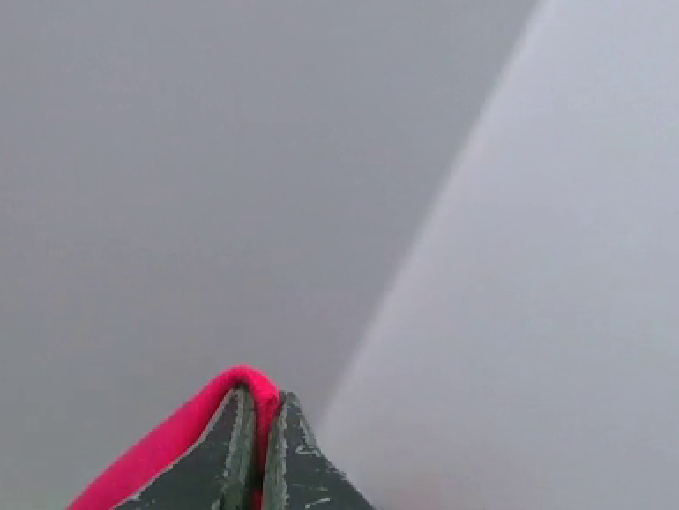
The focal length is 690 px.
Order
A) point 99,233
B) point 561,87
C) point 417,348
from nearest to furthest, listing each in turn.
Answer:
point 99,233
point 561,87
point 417,348

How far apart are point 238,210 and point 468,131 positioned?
1.174 feet

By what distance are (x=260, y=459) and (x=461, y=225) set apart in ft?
2.750

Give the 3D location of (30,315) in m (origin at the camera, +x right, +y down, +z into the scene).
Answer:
(-0.274, 0.053, 0.593)

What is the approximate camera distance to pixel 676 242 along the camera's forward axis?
762mm

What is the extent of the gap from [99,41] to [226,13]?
11.3 centimetres

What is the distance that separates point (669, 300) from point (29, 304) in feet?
2.138

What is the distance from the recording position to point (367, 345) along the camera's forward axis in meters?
1.021

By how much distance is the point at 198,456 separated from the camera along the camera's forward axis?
0.100 m

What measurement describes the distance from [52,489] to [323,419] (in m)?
0.452

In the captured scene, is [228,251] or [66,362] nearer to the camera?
[66,362]

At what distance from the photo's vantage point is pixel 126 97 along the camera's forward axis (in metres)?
0.557

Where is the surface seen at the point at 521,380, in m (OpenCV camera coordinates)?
(0.226, 0.157, 0.866)

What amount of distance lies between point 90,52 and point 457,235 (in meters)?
0.546

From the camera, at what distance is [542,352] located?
0.851 m

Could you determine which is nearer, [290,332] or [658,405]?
[658,405]

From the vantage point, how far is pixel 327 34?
26.35 inches

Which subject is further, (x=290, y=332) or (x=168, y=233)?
(x=290, y=332)

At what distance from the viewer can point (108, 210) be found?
0.596 metres

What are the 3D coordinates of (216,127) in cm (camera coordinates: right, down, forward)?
(-11.3, -11.4, 63.5)

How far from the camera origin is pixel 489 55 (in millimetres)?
863

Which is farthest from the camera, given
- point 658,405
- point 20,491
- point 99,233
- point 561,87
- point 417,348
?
point 417,348

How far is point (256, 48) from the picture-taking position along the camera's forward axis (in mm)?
623
